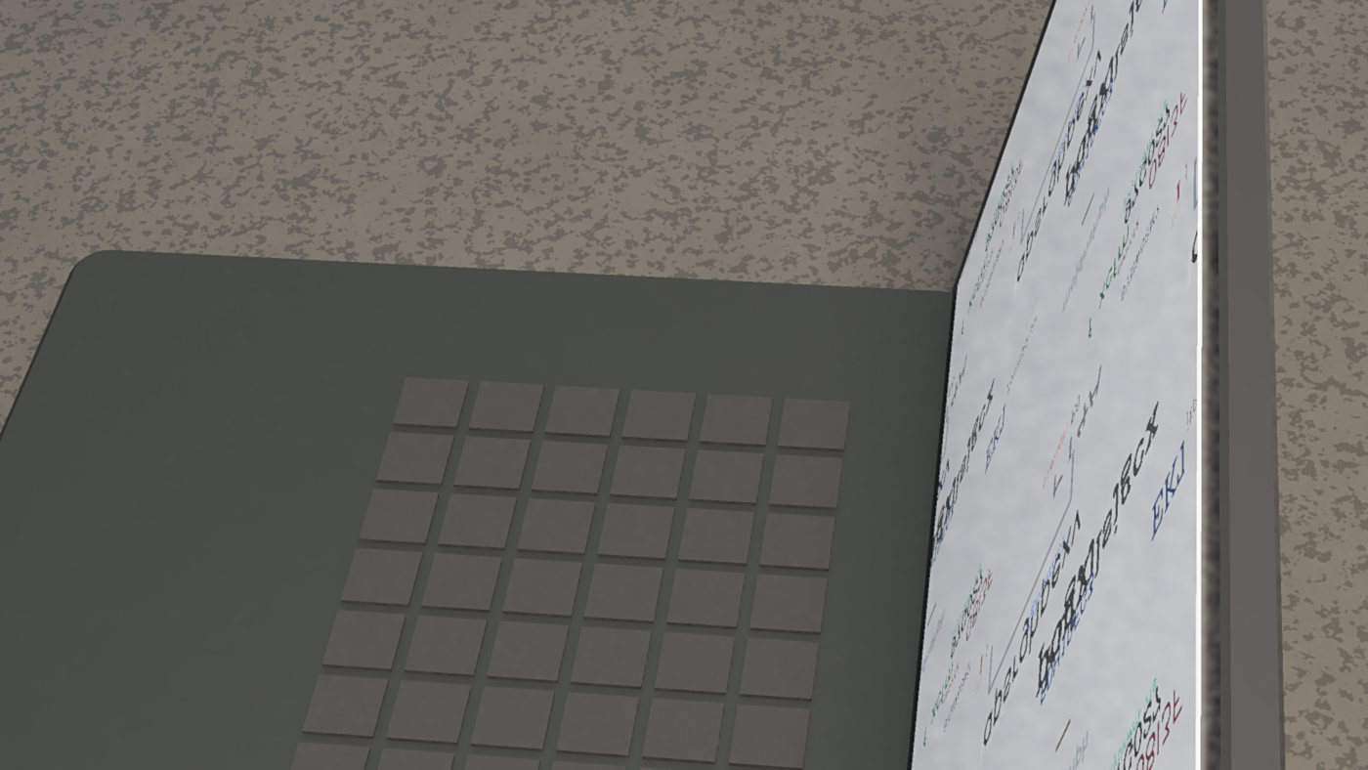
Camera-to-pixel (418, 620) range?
61.6 cm
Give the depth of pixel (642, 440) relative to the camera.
65.3 cm
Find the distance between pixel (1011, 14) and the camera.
78.3 cm
